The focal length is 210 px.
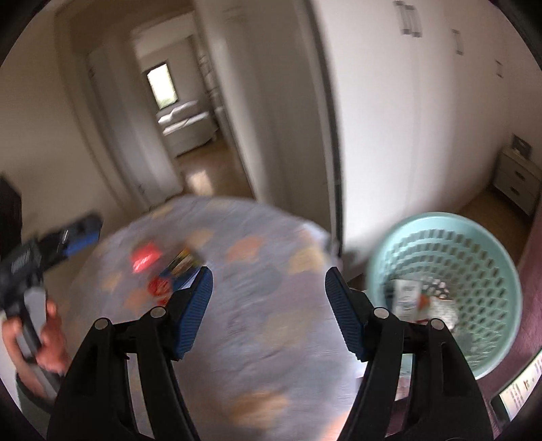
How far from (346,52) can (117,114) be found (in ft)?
7.34

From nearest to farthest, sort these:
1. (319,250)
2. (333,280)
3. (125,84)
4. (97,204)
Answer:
1. (333,280)
2. (319,250)
3. (97,204)
4. (125,84)

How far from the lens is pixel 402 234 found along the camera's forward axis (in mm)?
274

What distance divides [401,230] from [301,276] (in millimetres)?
171

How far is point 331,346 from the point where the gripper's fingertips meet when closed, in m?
0.11

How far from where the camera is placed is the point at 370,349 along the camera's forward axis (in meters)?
0.06

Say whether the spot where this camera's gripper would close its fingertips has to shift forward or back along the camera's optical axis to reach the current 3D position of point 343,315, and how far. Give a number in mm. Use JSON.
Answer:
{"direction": "back", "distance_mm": 44}

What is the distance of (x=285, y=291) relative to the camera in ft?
0.76

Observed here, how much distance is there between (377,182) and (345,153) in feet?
0.63

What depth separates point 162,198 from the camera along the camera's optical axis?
226.3 centimetres

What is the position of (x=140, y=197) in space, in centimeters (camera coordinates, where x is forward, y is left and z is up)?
(210.7, 152.3, 26.1)

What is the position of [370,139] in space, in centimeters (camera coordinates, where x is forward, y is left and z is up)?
(50.2, -27.9, 22.2)

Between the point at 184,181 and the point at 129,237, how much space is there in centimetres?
233.7

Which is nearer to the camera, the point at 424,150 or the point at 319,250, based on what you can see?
the point at 319,250

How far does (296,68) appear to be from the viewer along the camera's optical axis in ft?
1.54

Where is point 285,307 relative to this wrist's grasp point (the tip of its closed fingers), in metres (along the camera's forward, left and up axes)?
(0.087, -0.015, -0.060)

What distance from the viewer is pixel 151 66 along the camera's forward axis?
323.2 cm

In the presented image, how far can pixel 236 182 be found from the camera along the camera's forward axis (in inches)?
84.17

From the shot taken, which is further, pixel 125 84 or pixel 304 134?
pixel 125 84

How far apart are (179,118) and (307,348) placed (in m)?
4.68

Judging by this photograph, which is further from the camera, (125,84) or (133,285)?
(125,84)

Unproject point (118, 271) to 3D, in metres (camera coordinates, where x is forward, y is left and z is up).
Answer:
(0.316, 0.294, -0.098)

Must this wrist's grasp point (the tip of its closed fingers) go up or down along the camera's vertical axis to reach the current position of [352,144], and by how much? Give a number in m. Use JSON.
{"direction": "up", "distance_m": 0.234}

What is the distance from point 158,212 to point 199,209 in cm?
11.7

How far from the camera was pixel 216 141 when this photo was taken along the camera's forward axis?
3.42 meters

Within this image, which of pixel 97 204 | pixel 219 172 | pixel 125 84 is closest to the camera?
pixel 97 204

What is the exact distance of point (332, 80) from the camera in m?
0.38
